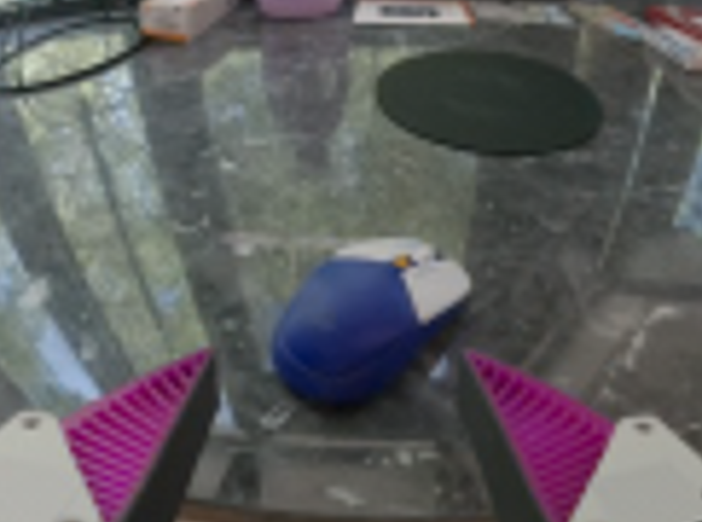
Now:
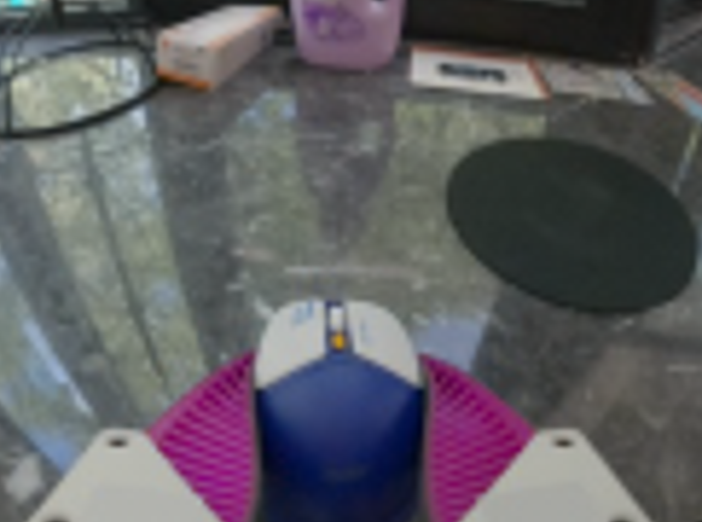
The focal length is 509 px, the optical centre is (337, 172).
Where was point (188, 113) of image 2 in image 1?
[169, 61]
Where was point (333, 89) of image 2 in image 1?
[291, 35]
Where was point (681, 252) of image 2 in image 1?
[584, 117]
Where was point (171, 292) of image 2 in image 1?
[157, 164]
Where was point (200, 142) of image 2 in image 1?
[179, 75]
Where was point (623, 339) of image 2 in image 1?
[522, 172]
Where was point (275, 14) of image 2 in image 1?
out of view
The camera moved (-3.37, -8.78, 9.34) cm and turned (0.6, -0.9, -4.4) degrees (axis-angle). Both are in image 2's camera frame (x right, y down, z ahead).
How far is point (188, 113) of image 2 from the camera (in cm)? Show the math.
Match in image 1: (169, 61)
Lens distortion: too large to triangulate
Estimated depth ≈ 49.8 cm
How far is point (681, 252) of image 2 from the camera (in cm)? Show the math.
Match in image 1: (584, 117)
Lens distortion: too large to triangulate
Estimated depth ≈ 32.6 cm
